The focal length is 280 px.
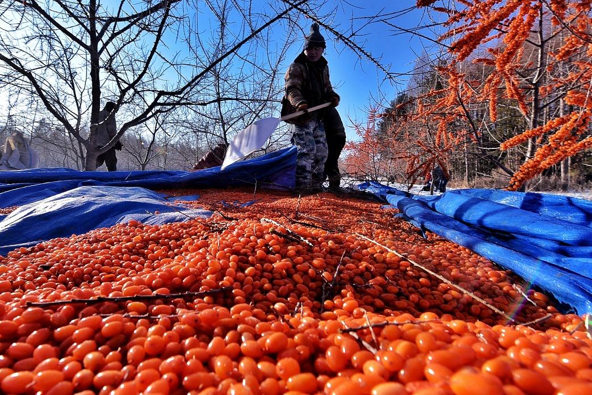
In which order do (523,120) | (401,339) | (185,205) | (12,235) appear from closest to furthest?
(401,339)
(12,235)
(185,205)
(523,120)

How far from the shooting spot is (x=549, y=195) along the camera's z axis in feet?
7.88

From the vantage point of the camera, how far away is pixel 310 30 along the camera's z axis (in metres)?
4.71

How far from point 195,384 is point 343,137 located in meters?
5.38

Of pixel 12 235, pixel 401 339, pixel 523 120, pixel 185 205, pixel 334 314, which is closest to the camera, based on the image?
pixel 401 339

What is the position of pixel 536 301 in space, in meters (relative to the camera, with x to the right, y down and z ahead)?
(1.19, 0.52, 1.39)

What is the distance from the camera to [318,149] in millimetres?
5098

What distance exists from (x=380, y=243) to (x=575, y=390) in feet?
4.09

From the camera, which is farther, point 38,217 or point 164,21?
point 164,21

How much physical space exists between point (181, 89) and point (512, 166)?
9317 millimetres

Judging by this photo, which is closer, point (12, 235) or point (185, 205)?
point (12, 235)

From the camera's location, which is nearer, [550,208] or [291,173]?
[550,208]

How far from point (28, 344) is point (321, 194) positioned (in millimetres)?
3851

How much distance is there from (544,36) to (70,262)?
5.22 meters

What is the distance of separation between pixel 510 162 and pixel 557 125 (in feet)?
23.4

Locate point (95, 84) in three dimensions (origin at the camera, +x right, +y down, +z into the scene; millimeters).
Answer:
(-3137, -1755, 4359)

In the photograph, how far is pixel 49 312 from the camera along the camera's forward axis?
880mm

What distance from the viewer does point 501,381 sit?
58 centimetres

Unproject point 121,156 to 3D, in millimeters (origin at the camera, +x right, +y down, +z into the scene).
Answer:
(-25808, -6033, 41219)

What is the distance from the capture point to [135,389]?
64cm

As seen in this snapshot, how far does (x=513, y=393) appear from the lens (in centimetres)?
52

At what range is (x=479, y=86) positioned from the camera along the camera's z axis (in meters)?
3.52

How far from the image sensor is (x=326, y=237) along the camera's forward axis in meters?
1.77
